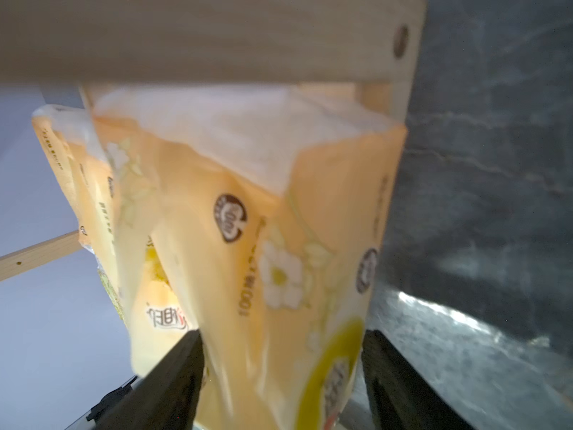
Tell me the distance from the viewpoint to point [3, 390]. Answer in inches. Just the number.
22

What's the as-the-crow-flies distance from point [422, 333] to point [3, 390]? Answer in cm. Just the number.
93

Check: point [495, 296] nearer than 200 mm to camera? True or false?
true

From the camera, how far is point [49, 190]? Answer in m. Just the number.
0.55

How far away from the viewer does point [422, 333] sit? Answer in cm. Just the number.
11

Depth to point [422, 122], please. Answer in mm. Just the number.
79

